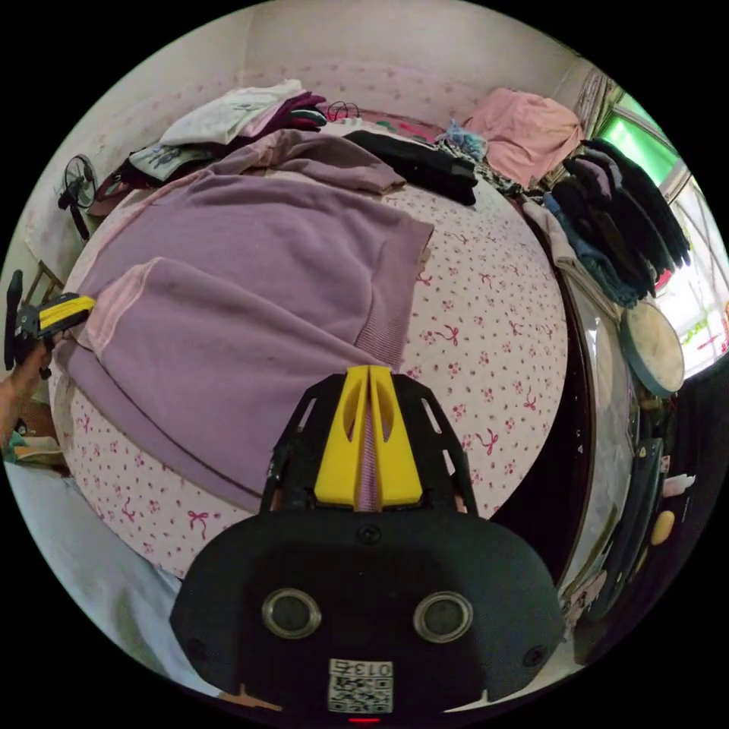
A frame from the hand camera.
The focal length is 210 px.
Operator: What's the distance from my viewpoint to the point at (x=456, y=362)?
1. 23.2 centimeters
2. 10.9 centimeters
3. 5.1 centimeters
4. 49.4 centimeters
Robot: 1. 23.2 centimeters
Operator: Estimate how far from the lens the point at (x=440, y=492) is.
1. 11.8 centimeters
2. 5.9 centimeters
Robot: 2. 5.9 centimeters
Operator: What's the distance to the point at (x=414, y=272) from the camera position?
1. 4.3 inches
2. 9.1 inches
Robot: 2. 9.1 inches
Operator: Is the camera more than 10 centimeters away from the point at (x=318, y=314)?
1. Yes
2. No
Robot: 1. Yes
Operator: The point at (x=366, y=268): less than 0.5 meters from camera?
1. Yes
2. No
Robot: 1. Yes
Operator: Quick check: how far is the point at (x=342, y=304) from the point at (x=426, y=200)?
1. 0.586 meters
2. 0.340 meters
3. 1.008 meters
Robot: 2. 0.340 meters
